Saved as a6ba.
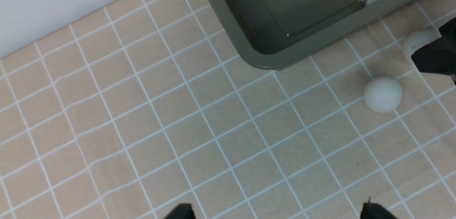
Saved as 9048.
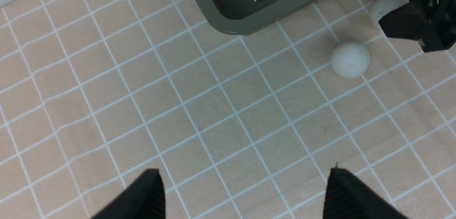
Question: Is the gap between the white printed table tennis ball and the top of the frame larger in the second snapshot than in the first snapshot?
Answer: no

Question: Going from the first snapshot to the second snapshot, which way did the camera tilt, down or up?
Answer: down

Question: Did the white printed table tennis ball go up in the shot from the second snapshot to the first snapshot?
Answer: no

